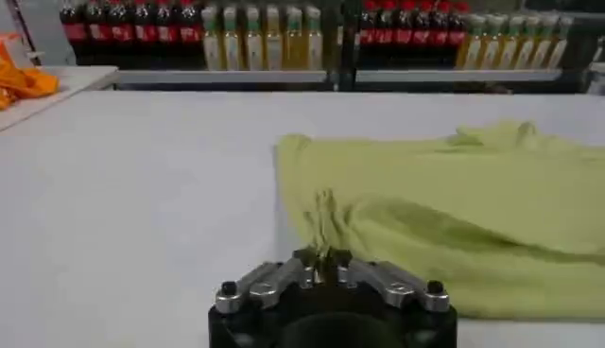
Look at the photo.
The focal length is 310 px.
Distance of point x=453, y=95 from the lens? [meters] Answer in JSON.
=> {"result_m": 0.707}
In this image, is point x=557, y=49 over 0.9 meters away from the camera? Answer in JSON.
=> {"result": true}
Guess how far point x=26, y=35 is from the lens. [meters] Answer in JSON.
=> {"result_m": 0.914}
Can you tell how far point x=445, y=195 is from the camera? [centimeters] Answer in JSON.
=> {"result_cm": 36.4}
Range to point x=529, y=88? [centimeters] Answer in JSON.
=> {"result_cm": 146.5}
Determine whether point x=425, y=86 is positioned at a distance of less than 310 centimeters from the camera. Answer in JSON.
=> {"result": true}
